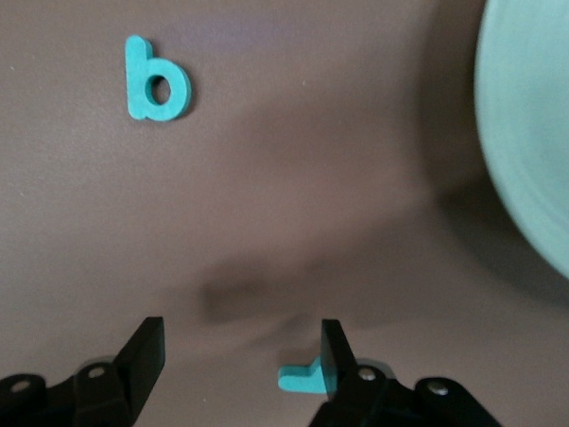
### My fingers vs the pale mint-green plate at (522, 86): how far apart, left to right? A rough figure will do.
4 in to the right

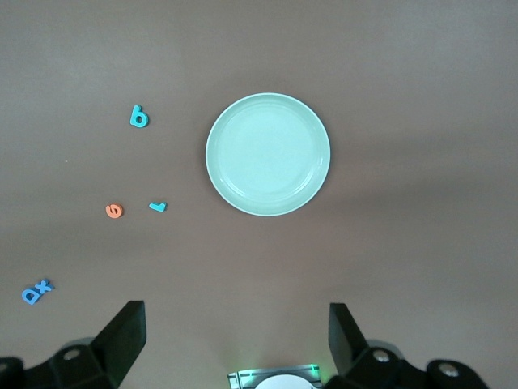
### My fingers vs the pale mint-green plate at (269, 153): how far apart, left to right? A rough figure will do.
1 in to the right

